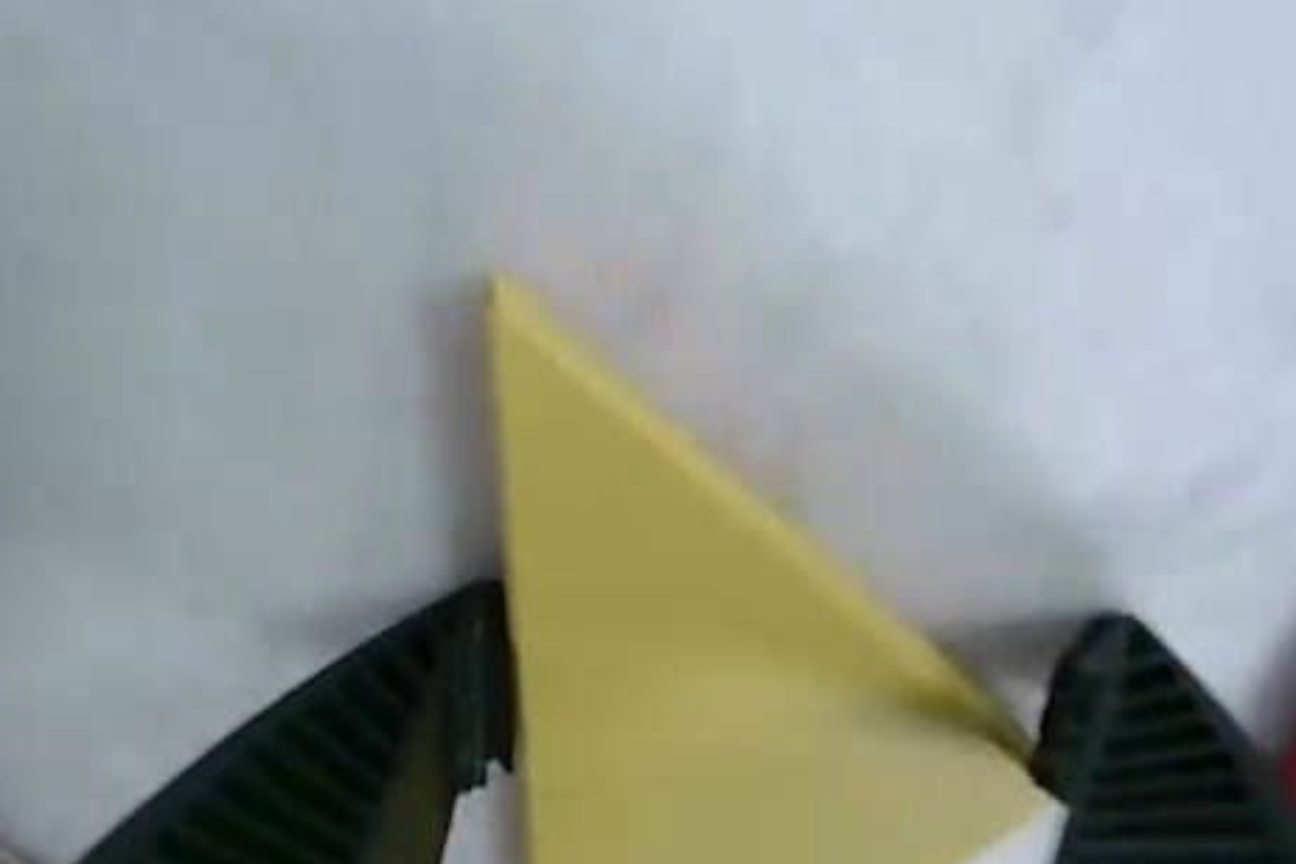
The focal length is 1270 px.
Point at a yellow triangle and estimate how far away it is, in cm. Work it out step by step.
Pixel: (758, 764)
Edge pixels: (519, 697), (950, 662)
Apparent size = √((950 - 519)² + (697 - 662)²) = 432 px
Actual size ≈ 3.9 cm
Depth = focal length × actual size / apparent size = 1270 × 3.9 / 432 = 11.5 cm
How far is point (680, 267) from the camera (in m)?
0.106
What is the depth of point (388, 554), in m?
0.119
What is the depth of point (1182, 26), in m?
0.096
